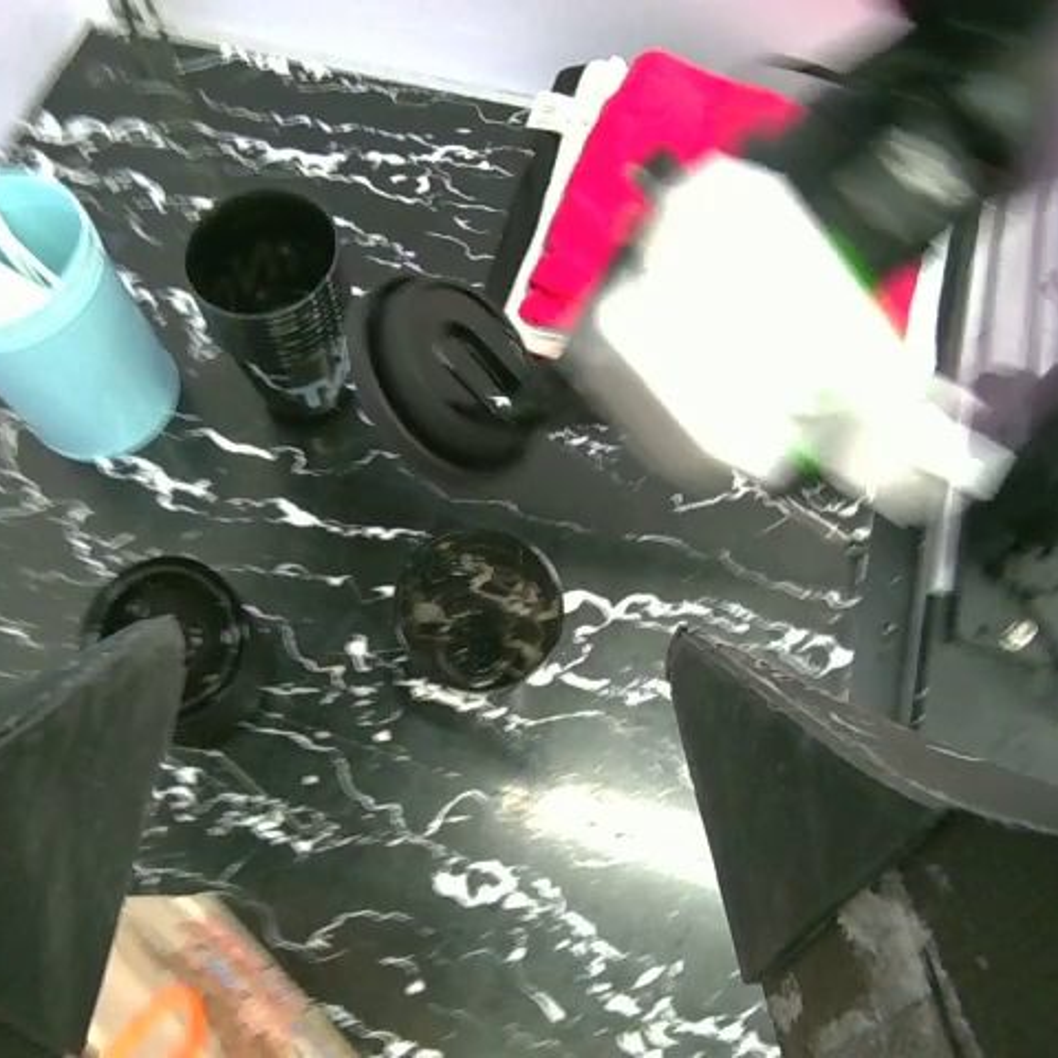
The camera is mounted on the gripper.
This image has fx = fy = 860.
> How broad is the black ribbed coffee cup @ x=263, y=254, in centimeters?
8
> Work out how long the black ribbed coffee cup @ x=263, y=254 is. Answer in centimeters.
14
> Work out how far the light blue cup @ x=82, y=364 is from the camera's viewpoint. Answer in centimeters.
50
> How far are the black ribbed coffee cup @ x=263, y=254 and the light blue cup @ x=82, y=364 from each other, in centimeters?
13
